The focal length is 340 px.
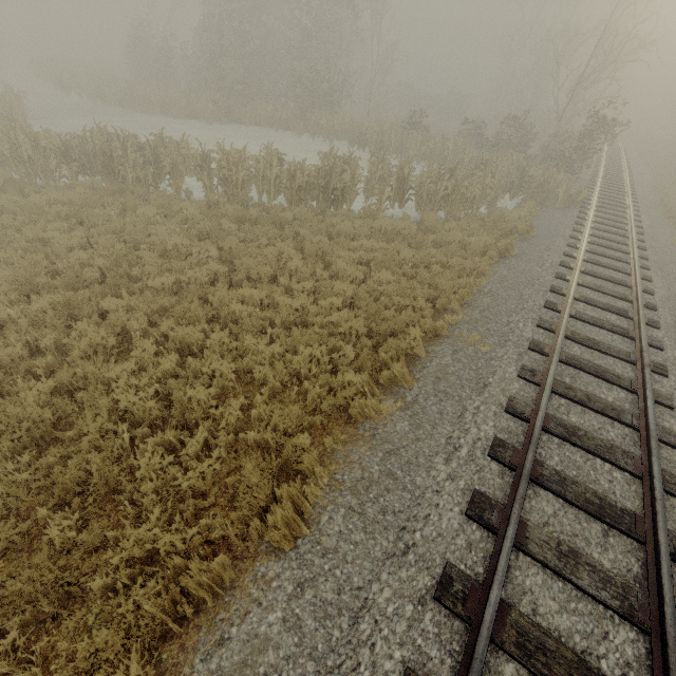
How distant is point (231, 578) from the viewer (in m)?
3.83

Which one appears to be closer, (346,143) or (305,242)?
(305,242)

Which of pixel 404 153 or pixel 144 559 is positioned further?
pixel 404 153

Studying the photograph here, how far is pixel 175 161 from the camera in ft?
41.1

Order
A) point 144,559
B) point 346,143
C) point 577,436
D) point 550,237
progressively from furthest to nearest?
point 346,143
point 550,237
point 577,436
point 144,559

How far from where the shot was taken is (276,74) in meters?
31.2

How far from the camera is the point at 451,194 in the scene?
13664mm

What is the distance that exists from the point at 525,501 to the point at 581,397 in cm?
262

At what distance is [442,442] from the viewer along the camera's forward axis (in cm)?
518

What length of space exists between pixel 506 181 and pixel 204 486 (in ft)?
65.7

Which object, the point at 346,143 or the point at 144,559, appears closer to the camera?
the point at 144,559

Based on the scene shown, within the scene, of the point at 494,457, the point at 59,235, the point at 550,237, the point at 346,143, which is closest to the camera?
the point at 494,457

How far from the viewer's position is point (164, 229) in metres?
10.4

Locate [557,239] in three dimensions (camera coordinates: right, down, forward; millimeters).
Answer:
(8075, -3639, 12453)

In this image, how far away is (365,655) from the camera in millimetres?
3143

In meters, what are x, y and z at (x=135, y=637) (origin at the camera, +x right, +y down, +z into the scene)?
(-1.93, 2.86, 3.23)

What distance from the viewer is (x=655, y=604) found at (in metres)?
3.59

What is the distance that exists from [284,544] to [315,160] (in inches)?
879

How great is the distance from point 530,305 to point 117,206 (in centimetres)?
1283

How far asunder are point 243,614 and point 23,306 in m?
7.42

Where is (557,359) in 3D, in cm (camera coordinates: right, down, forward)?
(417, 41, 643)

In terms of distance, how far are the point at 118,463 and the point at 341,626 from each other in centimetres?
374

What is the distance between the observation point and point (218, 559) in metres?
3.74
